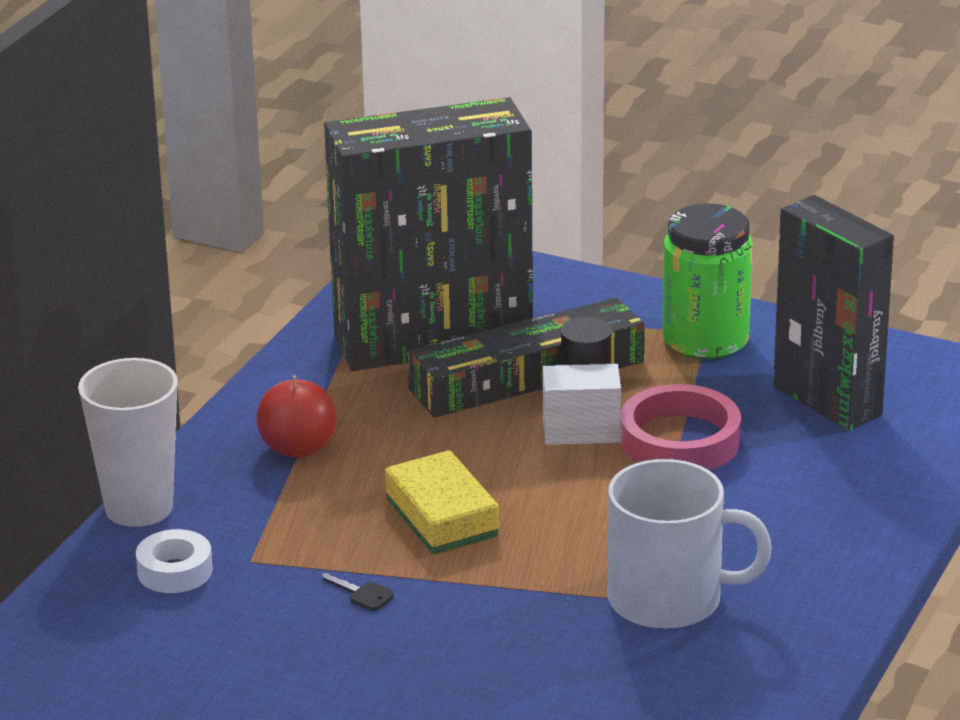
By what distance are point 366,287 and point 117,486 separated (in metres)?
0.299

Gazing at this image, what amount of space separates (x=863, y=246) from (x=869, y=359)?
0.108 meters

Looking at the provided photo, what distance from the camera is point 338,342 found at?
2571 mm

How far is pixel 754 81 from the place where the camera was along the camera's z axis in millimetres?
4938

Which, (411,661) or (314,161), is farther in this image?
(314,161)

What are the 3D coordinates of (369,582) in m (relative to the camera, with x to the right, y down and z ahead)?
(-0.083, 0.167, 2.268)

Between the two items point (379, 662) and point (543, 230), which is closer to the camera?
point (379, 662)

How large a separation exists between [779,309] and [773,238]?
6.687 ft

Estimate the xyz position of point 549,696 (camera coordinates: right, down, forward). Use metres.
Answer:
(0.050, 0.240, 2.151)

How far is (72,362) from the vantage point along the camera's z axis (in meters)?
2.793

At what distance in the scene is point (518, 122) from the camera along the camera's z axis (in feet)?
8.116

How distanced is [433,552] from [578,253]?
1.671 meters

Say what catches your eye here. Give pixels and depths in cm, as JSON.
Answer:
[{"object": "block", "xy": [581, 404], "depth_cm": 241.4}]

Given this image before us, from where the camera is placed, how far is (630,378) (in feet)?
8.260

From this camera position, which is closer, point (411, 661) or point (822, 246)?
point (411, 661)

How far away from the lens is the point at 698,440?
7.842 feet

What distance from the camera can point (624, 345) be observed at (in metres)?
2.521

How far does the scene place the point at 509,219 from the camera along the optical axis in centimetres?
249.9
